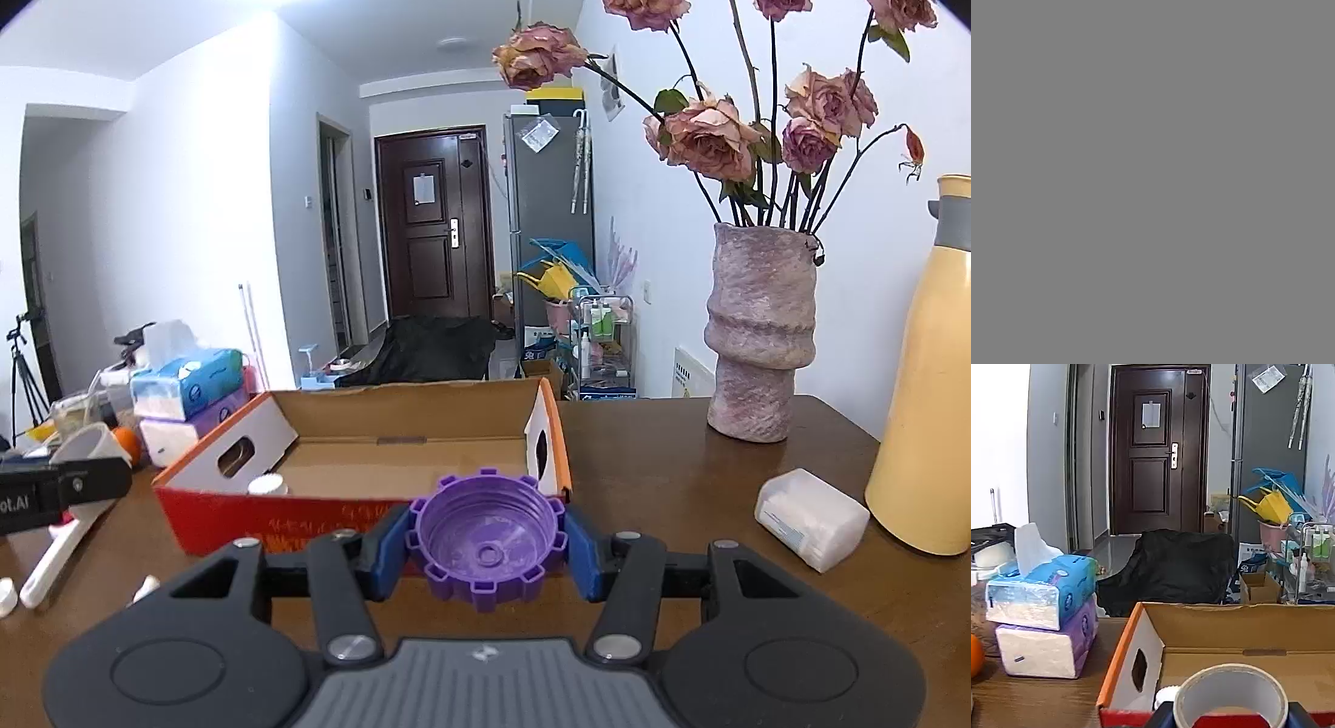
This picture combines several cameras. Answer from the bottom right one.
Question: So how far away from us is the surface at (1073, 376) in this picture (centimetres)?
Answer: The surface at (1073, 376) sits about 364.6 centimetres away.

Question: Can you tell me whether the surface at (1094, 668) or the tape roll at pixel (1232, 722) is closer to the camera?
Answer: The tape roll at pixel (1232, 722) is closer to the camera.

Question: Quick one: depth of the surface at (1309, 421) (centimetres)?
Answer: 278.3 centimetres from the camera.

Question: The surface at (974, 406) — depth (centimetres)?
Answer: The camera is 259.0 centimetres from the surface at (974, 406).

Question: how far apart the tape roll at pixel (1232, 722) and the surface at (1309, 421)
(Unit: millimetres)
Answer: About 2964 millimetres.

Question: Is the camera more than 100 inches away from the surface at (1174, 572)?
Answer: nope

